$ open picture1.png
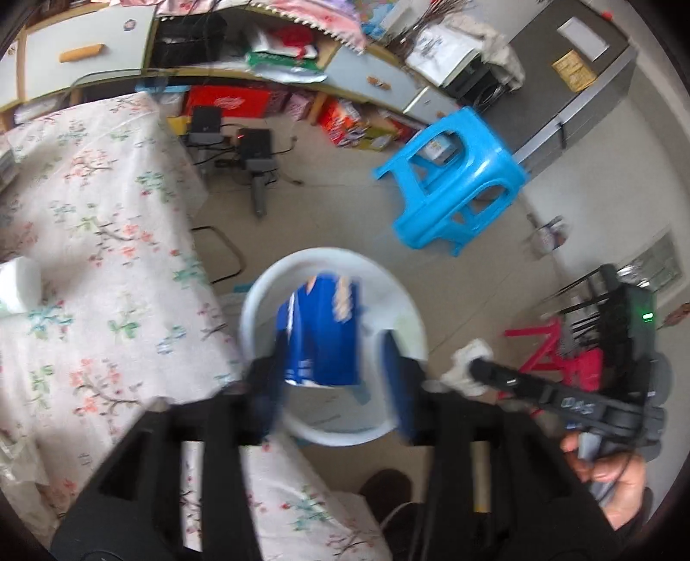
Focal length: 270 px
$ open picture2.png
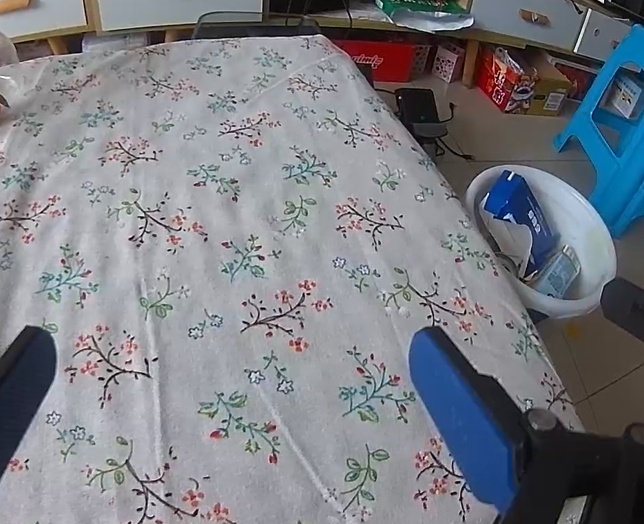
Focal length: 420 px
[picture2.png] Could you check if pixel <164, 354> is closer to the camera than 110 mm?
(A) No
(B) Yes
(A) No
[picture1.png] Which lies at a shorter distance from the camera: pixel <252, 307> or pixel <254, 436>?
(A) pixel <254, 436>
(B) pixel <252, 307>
(A) pixel <254, 436>
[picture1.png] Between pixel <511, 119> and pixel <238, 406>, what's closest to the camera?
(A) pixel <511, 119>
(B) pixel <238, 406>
(B) pixel <238, 406>
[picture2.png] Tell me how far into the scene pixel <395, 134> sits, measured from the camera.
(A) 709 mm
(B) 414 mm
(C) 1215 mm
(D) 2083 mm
(B) 414 mm
